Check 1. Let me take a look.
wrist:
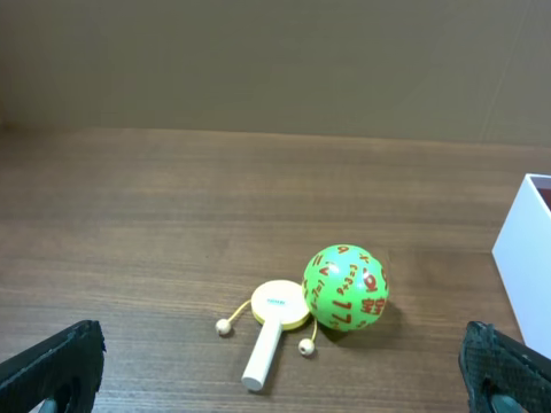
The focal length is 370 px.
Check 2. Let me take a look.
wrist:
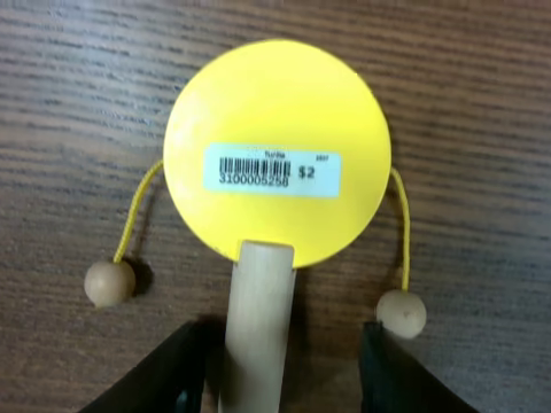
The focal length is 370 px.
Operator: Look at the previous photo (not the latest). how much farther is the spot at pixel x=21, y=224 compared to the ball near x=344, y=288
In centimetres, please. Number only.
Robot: 16.1
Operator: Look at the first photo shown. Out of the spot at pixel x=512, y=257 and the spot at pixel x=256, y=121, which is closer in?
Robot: spot at pixel x=512, y=257
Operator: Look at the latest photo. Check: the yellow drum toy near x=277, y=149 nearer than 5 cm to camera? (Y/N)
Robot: N
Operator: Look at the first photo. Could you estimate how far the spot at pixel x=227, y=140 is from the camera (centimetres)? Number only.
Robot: 60.6
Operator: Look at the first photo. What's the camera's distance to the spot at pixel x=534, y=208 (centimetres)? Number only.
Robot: 28.4
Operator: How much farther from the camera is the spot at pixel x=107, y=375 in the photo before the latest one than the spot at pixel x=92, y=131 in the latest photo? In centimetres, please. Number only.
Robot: 17.1
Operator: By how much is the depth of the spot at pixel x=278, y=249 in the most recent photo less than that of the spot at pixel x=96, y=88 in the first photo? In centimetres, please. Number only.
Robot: 53.5
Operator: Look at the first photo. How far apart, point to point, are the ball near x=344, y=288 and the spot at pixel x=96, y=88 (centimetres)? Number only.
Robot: 55.6
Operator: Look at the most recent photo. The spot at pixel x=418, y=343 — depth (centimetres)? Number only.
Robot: 10.1
